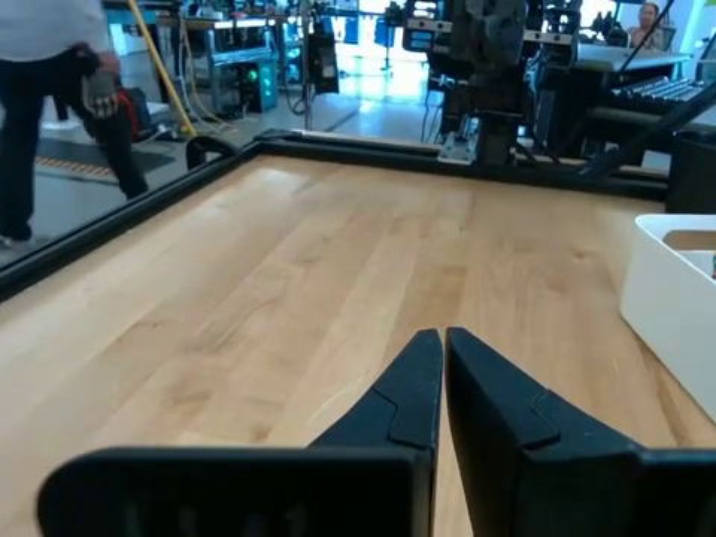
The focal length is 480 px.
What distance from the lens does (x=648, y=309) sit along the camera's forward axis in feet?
1.187

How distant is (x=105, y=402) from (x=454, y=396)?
289mm

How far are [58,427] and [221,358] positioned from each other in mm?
101

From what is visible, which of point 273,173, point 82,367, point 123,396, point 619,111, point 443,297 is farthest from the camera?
point 619,111

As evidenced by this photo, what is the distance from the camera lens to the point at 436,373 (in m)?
0.081

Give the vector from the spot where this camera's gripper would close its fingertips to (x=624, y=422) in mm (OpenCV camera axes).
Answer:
(150, 78, 184)

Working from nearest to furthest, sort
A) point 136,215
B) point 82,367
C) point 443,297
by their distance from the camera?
point 82,367, point 443,297, point 136,215

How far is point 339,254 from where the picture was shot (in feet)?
1.655

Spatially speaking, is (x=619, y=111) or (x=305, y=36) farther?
(x=305, y=36)

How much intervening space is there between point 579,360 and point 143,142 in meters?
4.416

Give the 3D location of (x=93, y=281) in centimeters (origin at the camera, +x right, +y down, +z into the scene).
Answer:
(-23.4, 1.1, 44.7)

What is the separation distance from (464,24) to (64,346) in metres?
0.467

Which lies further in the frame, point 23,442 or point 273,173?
point 273,173

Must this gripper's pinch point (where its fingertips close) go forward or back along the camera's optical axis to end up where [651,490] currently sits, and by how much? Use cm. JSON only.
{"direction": "back", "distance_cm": 7.5}

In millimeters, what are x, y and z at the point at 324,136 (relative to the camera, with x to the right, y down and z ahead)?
(-59, -238, 883)

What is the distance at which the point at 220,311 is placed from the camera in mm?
407

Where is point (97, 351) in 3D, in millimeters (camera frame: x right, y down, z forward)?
(-185, 59, 358)

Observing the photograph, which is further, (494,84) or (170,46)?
(170,46)

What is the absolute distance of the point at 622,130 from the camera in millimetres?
937

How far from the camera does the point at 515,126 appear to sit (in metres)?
0.689

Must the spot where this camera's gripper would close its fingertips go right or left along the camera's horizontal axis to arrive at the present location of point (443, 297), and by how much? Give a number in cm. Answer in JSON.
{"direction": "right", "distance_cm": 5.8}

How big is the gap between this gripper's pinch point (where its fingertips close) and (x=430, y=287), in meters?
0.341

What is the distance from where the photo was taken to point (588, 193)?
699 millimetres

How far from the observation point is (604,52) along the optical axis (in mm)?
1086

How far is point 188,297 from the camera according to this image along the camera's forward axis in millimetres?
426

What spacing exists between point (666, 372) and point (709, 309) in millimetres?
72

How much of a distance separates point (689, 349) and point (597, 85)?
0.828 meters
